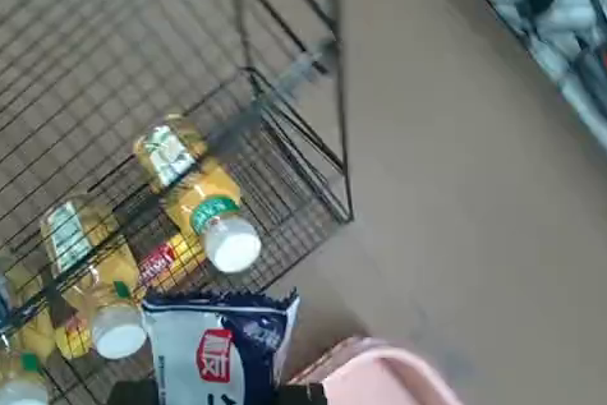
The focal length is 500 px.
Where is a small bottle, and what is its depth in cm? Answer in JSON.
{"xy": [78, 225], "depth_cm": 42.7}
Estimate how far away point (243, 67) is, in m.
0.623
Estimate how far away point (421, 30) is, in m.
0.613
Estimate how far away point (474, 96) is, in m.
0.611
